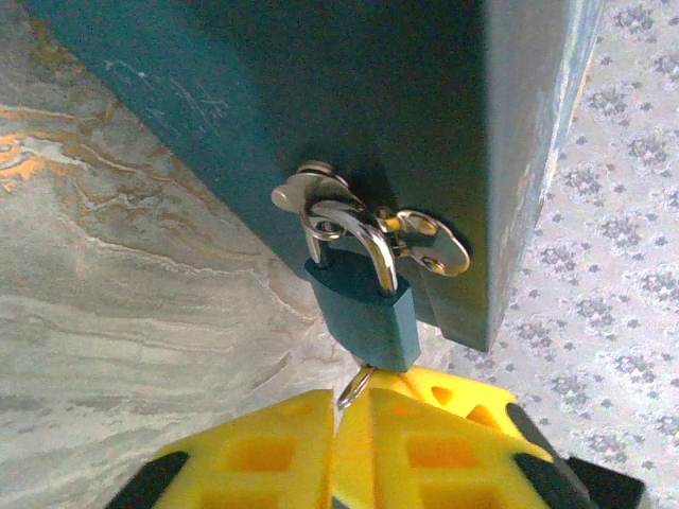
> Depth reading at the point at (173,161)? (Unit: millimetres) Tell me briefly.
Estimated at 98 millimeters.
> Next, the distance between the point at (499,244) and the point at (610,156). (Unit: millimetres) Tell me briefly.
Close to 637 millimeters.
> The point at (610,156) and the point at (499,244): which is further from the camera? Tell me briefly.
The point at (610,156) is the more distant one.
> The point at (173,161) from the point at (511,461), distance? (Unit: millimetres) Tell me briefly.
Around 92 millimeters, point to point.
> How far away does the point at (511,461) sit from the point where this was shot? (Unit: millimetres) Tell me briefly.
60 millimeters from the camera.
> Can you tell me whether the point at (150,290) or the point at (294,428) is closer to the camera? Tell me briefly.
It looks like the point at (294,428) is nearer.
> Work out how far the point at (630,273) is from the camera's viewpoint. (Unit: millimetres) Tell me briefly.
The point at (630,273) sits about 564 millimeters away.
